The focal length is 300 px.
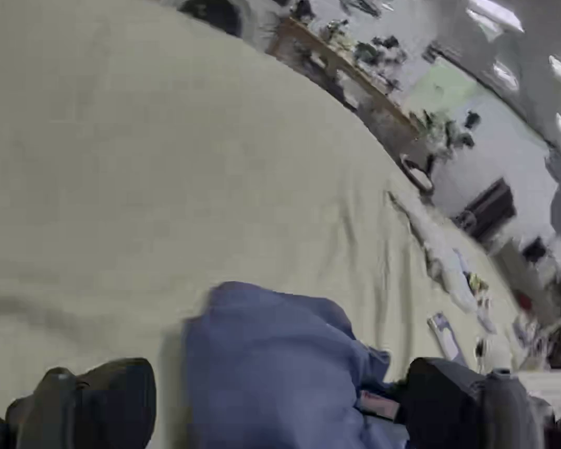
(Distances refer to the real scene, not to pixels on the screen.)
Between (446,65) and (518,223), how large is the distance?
3.380m

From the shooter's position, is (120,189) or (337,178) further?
(337,178)

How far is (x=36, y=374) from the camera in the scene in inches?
3.80

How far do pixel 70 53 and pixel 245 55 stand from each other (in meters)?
0.574

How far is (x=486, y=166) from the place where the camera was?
15.367 feet

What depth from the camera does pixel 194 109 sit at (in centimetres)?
35.2

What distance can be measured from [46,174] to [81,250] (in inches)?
2.58

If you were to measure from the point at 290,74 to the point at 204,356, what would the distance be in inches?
37.90

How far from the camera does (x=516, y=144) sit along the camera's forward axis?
458.0 cm

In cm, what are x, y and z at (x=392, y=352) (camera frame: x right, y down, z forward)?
(12.9, 14.7, 30.6)

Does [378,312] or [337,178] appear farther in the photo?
[337,178]

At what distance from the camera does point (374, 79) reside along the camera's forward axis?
13.296ft

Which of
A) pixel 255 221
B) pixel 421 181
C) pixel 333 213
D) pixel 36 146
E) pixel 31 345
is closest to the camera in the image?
pixel 31 345

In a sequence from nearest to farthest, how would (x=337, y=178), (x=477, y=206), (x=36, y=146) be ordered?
(x=36, y=146) < (x=337, y=178) < (x=477, y=206)

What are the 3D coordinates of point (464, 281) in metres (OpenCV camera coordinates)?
(0.429, 0.133, 0.599)

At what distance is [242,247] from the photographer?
25.4cm

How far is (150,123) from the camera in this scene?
0.275m

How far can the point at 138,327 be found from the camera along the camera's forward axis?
15.1cm

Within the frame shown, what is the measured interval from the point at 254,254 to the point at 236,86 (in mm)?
378

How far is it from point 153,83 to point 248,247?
251mm

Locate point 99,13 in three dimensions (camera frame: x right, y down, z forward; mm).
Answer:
(-320, -375, 374)

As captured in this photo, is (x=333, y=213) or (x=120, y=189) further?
(x=333, y=213)

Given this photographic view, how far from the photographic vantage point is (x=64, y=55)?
24.7cm
